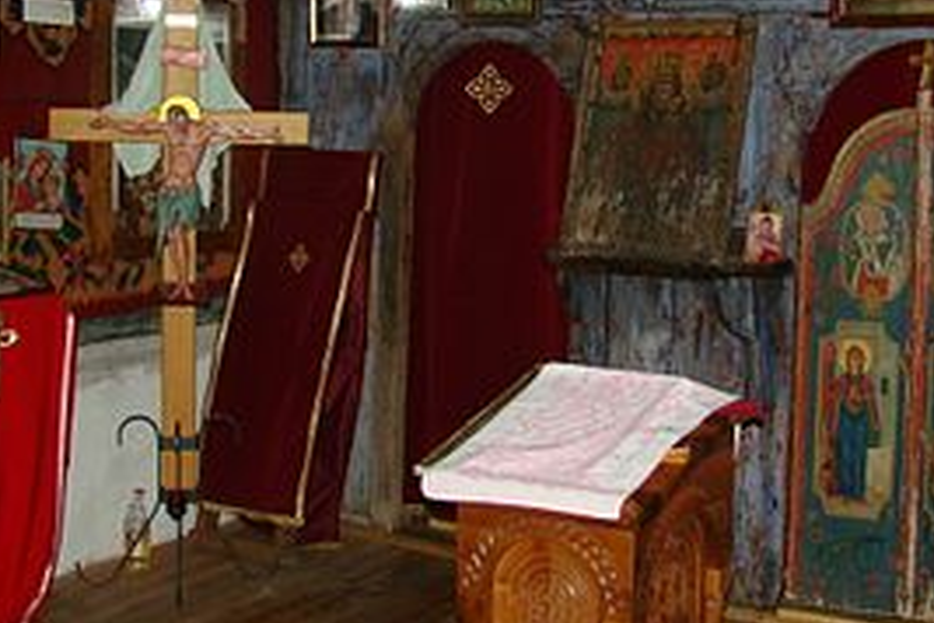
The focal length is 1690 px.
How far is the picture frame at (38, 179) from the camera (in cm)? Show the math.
Edge pixels: (39, 139), (37, 231)
Real size ~ 35.1 cm
Apparent size = sqrt((39 - 37)**2 + (231 - 139)**2) = 92 px
Distance = focal length * real size / apparent size = 1690 * 35.1 / 92 = 644.8 cm
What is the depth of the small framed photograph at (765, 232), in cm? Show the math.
Edge pixels: (765, 206), (765, 266)
Real size ~ 22.7 cm
Apparent size = 266 - 206 = 60 px
Distance = focal length * real size / apparent size = 1690 * 22.7 / 60 = 639.4 cm
